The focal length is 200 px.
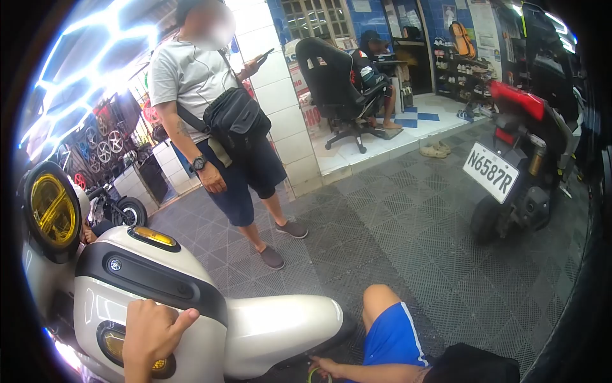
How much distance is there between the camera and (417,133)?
70.98 inches

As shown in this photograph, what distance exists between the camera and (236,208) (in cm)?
79.9

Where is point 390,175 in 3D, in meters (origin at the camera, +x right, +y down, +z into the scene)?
(0.599, -0.174, 1.520)

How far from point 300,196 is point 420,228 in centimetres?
95.3

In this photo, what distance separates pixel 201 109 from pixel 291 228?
895 millimetres

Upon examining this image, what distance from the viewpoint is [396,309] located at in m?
0.52

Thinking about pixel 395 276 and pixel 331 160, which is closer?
pixel 395 276

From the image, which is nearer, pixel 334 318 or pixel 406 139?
pixel 334 318

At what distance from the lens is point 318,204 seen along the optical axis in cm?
145.5

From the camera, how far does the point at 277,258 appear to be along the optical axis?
1.16 metres

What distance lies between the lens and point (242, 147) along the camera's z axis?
0.68 meters

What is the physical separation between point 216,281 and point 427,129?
8.039 feet

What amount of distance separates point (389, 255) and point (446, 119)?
6.677ft

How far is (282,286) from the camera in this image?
3.354 ft

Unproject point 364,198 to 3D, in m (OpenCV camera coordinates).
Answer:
(0.349, 0.013, 1.404)

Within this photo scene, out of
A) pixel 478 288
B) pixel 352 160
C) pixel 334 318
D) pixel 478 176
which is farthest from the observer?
pixel 352 160

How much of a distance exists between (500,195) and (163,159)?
10.439ft

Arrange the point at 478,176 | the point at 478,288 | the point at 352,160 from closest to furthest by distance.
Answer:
the point at 478,176, the point at 478,288, the point at 352,160

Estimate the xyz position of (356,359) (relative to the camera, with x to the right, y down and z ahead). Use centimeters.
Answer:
(17.2, 70.6, 62.4)

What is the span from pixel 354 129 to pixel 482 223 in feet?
4.55

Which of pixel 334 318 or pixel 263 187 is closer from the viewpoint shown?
pixel 334 318

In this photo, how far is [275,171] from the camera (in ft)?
3.14

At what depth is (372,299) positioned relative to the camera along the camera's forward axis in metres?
0.58
